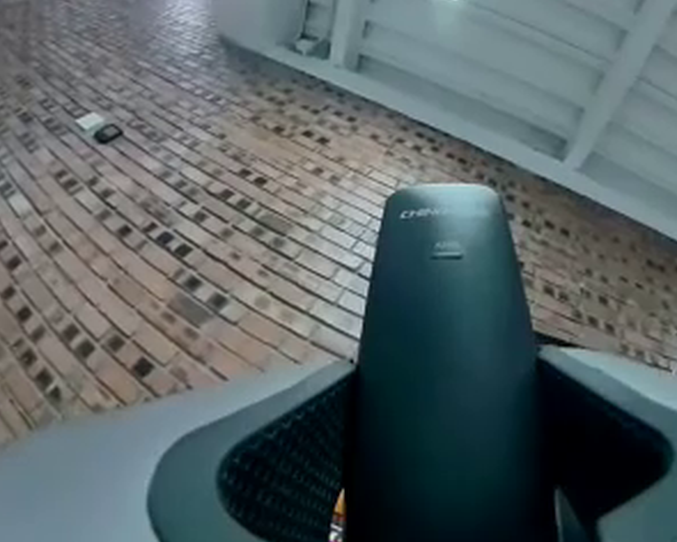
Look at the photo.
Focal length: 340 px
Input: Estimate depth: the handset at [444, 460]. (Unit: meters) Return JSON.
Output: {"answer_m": 0.076}
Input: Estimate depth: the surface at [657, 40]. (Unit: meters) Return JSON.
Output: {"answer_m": 0.970}
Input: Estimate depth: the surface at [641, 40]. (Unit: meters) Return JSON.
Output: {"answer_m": 0.961}
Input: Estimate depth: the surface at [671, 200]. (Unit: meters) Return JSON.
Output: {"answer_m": 1.463}
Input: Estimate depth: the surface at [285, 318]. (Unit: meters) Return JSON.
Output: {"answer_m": 0.943}
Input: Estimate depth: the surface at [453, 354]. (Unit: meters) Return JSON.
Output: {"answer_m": 0.090}
